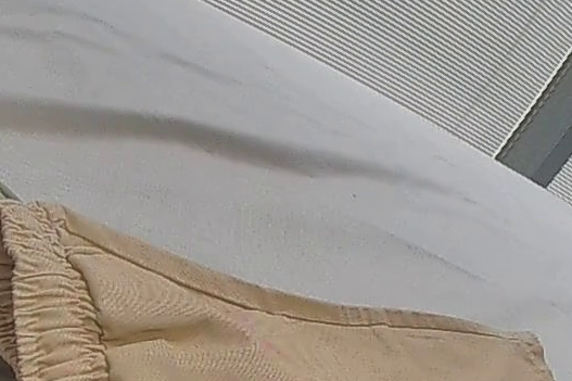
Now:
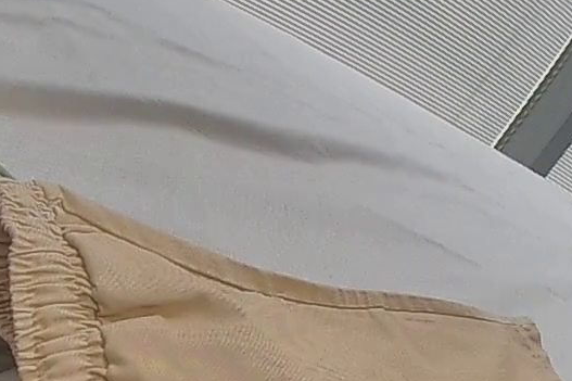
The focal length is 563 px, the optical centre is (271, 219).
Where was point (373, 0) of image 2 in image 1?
[375, 12]
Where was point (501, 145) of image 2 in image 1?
[503, 157]
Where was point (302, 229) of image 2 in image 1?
[305, 245]
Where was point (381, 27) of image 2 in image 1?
[382, 39]
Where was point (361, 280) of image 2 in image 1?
[365, 296]
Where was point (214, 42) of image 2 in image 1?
[216, 56]
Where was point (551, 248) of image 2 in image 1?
[554, 260]
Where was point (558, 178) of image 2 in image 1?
[559, 190]
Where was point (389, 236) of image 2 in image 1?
[391, 251]
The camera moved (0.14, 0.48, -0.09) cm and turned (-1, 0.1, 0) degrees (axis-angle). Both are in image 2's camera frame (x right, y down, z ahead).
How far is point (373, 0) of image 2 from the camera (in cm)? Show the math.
Match in image 1: (375, 12)
Lens distortion: too large to triangulate
Estimated depth ≈ 122.0 cm
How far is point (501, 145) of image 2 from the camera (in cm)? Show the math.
Match in image 1: (503, 157)
Lens distortion: too large to triangulate
Estimated depth ≈ 146.2 cm
